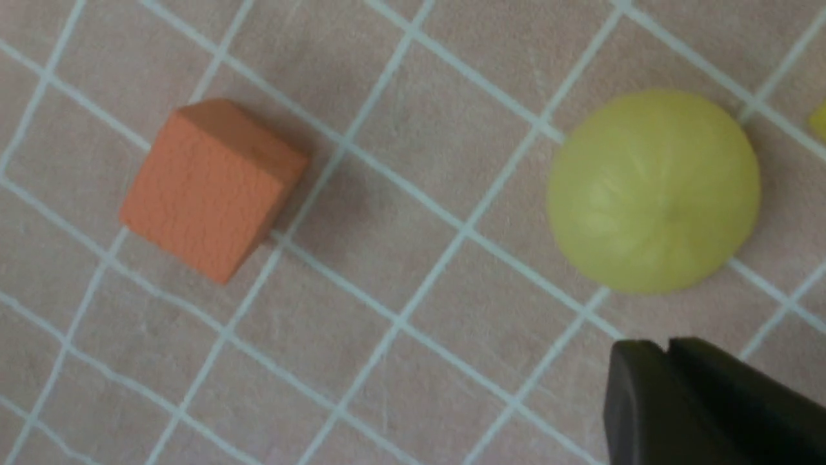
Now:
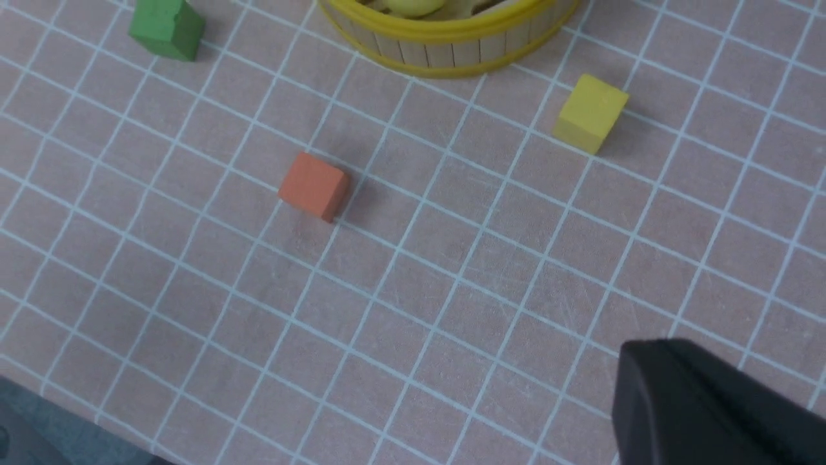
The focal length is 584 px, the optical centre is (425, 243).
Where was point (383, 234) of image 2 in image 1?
[372, 285]
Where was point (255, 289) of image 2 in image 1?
[109, 344]
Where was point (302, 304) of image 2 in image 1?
[199, 391]
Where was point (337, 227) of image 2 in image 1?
[276, 254]
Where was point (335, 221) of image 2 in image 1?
[274, 239]
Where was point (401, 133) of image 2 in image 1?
[439, 56]
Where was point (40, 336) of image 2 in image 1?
out of view
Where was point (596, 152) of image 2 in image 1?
out of view
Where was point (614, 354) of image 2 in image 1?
out of view
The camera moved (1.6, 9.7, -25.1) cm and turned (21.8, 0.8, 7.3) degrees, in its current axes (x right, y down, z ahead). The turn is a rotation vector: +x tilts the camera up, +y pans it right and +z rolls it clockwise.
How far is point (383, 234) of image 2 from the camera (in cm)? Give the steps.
Match in image 1: (372, 285)
Lens distortion: small
Corrected for the turn = (372, 285) rotated by (-21.8, -0.8, -7.3) degrees = (379, 534)
Shift in y = 534 - 234 = 300 px
Pixels from centre = 534 - 243 = 291 px
Depth = (focal length * move down - pixels from centre * move ahead) / shift = (584 * 9.7 - 291 * (-25.1)) / 300 = (5664.8 - (-7304.1)) / 300 = 12968.9 / 300 = 43.2 cm
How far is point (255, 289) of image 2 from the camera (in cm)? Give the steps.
Match in image 1: (109, 344)
Lens distortion: small
Corrected for the turn = (109, 344) rotated by (-21.8, -0.8, -7.3) degrees = (76, 655)
Shift in y = 655 - 289 = 366 px
Pixels from centre = 655 - 243 = 412 px
Depth = (focal length * move down - pixels from centre * move ahead) / shift = (584 * 9.7 - 412 * (-25.1)) / 366 = (5664.8 - (-10341.2)) / 366 = 16006 / 366 = 43.7 cm
